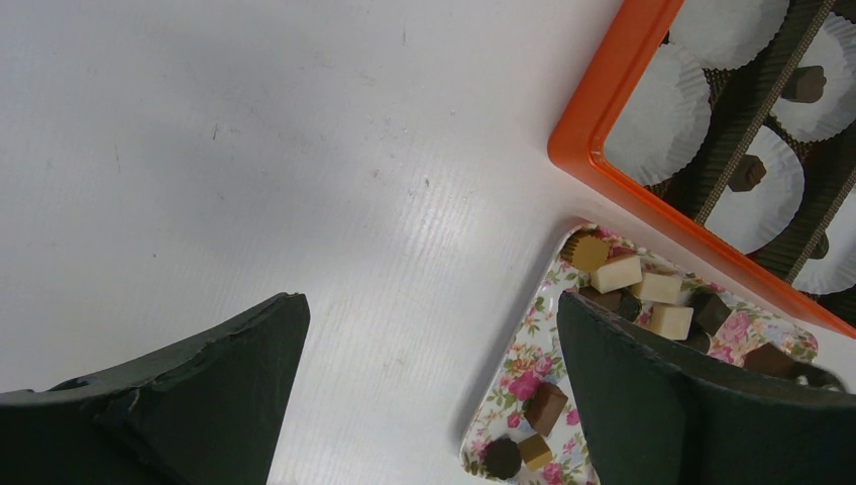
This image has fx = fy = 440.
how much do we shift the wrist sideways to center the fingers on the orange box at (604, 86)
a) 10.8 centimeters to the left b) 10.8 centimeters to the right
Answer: b
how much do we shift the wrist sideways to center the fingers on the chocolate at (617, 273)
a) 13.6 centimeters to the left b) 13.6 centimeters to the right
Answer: b
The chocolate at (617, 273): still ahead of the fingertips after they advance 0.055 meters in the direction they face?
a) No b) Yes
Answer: b
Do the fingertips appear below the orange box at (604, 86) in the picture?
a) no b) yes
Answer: b
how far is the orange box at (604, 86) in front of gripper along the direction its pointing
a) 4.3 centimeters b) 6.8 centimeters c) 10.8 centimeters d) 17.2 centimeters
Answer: d
